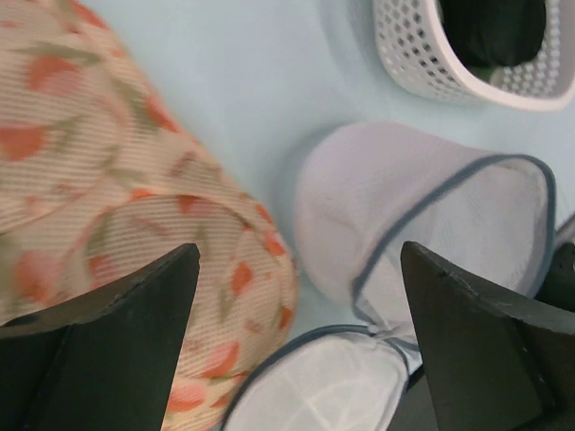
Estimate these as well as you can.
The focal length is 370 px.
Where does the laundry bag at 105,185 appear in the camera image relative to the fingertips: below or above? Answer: Above.
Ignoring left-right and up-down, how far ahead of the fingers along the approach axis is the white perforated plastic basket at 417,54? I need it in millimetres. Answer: About 208 mm.
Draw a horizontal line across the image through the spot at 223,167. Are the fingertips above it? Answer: No.
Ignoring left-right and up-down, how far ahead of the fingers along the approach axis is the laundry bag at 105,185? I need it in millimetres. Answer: About 55 mm.
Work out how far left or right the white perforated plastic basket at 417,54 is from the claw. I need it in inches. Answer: Right: 3.8 in.
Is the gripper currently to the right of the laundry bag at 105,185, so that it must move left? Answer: Yes.
